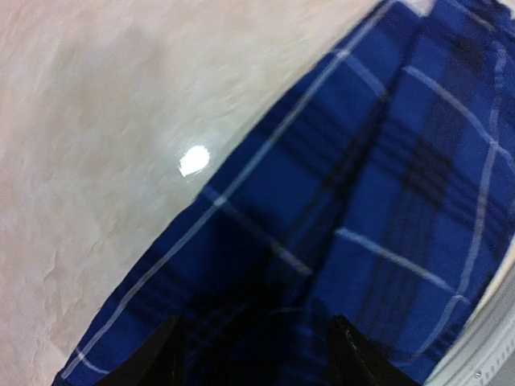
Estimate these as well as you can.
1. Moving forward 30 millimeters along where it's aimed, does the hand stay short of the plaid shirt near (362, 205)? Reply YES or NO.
YES
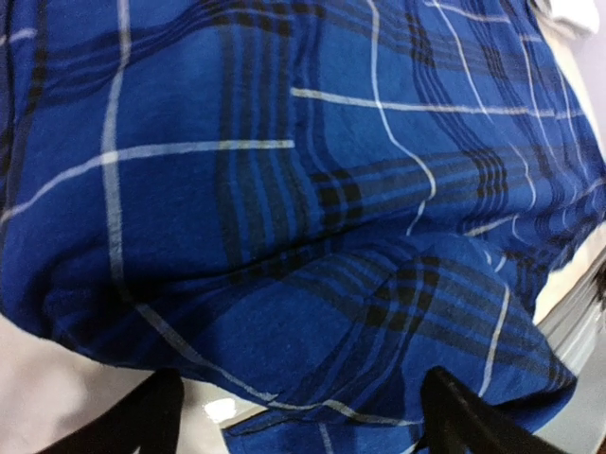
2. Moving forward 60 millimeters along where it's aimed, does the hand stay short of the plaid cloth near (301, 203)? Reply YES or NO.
NO
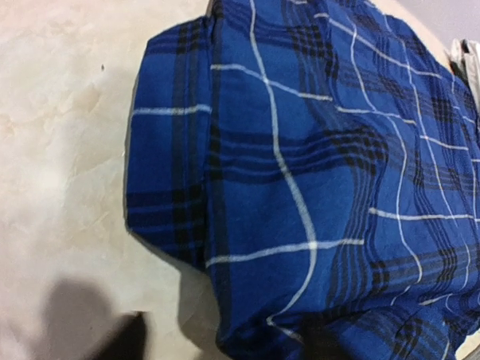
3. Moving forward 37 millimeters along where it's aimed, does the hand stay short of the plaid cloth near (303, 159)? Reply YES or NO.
YES
